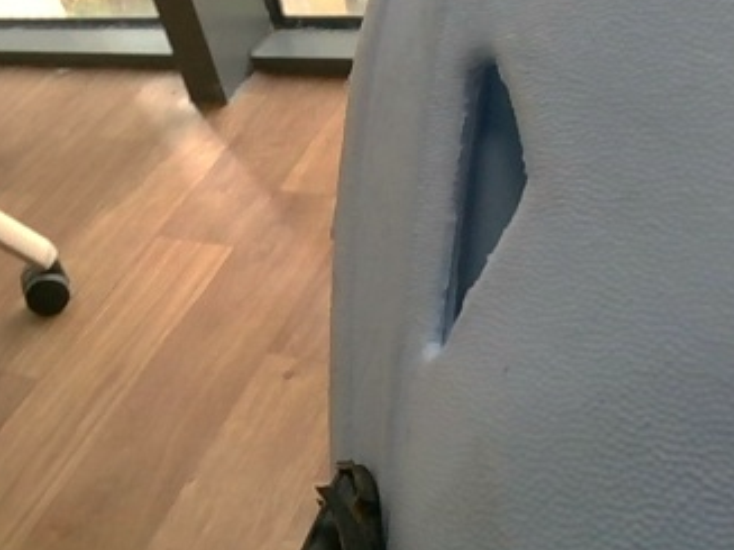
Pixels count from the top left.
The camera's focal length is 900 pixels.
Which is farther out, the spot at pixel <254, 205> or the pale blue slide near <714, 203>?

spot at pixel <254, 205>

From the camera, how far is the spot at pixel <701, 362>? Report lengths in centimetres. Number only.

6.3

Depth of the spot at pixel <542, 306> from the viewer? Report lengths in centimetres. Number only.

7.1

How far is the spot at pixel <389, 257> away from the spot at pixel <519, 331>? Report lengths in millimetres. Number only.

22

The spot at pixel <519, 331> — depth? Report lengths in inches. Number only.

2.8

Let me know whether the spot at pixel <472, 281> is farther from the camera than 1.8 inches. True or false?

true

